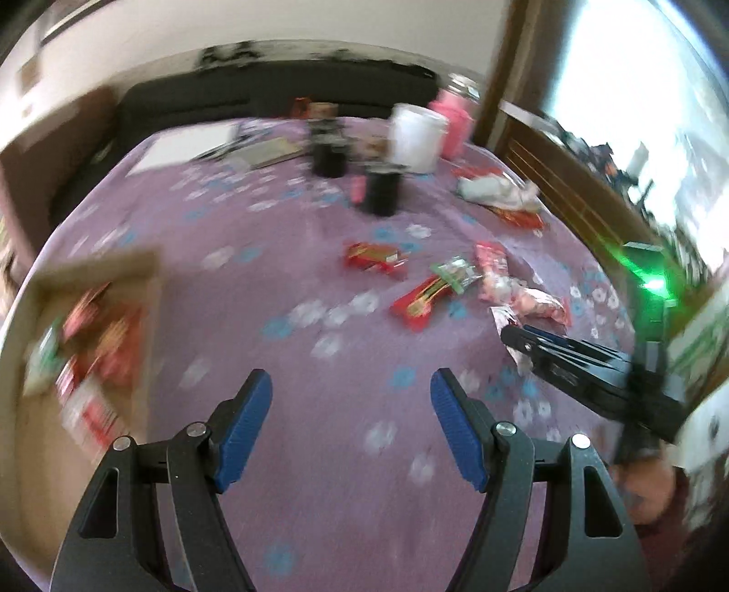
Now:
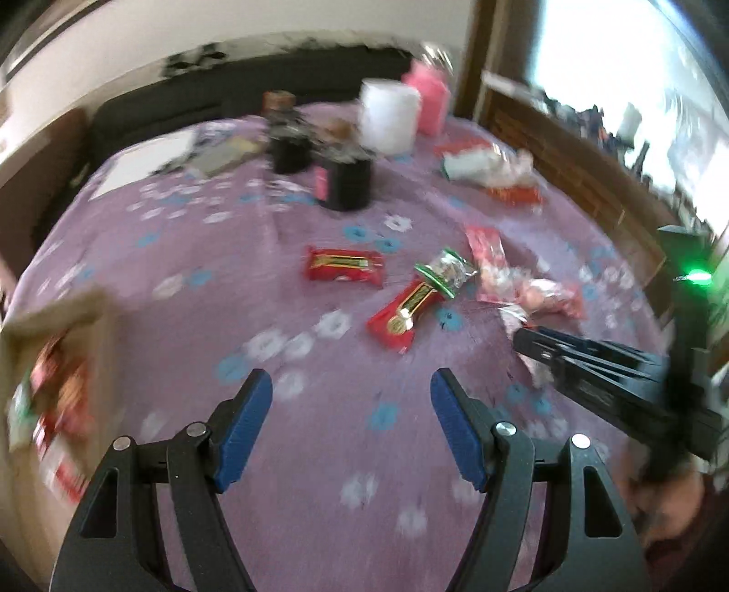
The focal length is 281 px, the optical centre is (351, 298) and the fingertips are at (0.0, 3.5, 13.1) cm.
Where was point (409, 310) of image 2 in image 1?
[425, 299]
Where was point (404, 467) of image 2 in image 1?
[417, 421]
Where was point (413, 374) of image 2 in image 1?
[426, 349]
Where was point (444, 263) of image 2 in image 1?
[455, 266]
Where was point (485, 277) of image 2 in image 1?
[487, 281]
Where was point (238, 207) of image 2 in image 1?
[281, 200]
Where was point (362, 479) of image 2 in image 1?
[381, 429]
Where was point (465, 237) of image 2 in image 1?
[474, 248]
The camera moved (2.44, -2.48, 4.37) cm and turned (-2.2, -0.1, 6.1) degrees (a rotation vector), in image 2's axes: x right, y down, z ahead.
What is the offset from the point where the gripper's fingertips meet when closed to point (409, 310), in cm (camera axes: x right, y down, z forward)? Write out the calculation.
Same point in image 1: (425, 299)
Lens distortion: small
Without the rotation = (425, 299) rotated by (2.2, 0.1, -6.1) degrees = (425, 280)
Disparity in y = 280 - 310 = -30 px
Pixels from centre = 280 - 298 = -18 px
Depth = (focal length * move down - pixels from centre * move ahead) / disparity = (281 * (-2.48) - (-18) * 4.37) / (-30) = (-696.88 - (-78.66)) / (-30) = -618.22 / (-30) = 20.6 cm
Right of the camera = (x - centre x) * depth / focal length = (409 - 351) * 20.6 / 281 = 4.3 cm
Down from the camera = (y - centre y) * depth / focal length = (310 - 298) * 20.6 / 281 = 0.9 cm
From the fingertips = (right, down, depth) - fingertips = (4.3, 0.9, 20.6) - (0.0, 3.5, 13.1) = (4.3, -2.6, 7.5) cm
Would closing now pinch that exact spot? no
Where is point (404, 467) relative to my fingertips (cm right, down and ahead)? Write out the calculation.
Same point in image 1: (417, 421)
Lens distortion: too large to triangulate
Depth ~ 14.5 cm
Right of the camera ~ 3.2 cm
Down from the camera ~ 10.2 cm
From the fingertips = (right, down, depth) - fingertips = (3.2, 10.2, 14.5) - (0.0, 3.5, 13.1) = (3.2, 6.7, 1.4) cm
Would closing now pinch that exact spot? no
